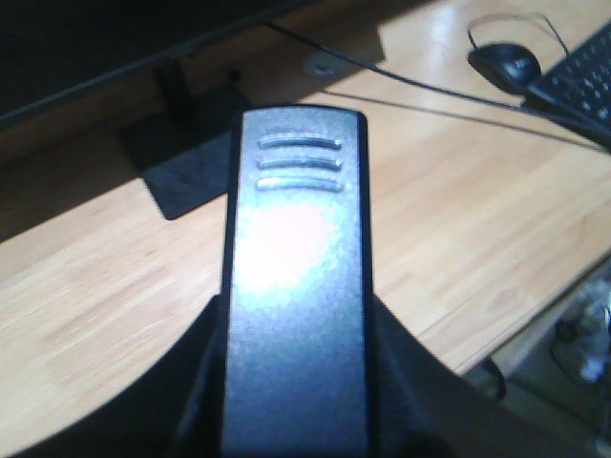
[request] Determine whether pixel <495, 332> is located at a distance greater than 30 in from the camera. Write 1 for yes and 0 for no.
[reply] 0
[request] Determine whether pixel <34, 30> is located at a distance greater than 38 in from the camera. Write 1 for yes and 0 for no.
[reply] 0
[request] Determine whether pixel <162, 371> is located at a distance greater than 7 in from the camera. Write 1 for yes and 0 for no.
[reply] 0
